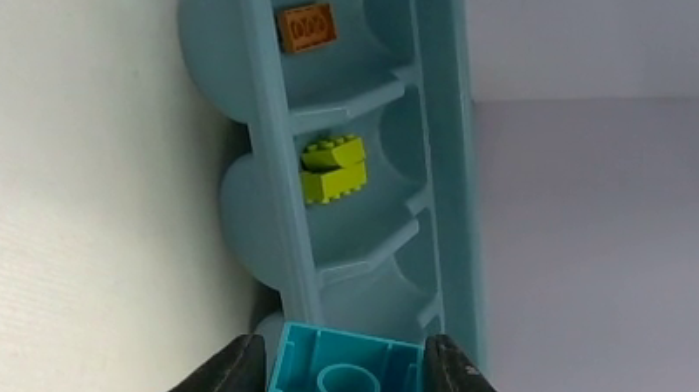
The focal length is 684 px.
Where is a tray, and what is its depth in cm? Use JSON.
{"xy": [452, 105], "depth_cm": 62.9}
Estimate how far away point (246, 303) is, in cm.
53.0
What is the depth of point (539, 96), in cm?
85.9
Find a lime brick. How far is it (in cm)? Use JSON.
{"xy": [334, 184], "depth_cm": 55.3}
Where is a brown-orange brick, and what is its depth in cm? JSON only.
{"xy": [307, 25], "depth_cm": 53.7}
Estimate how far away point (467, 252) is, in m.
0.686
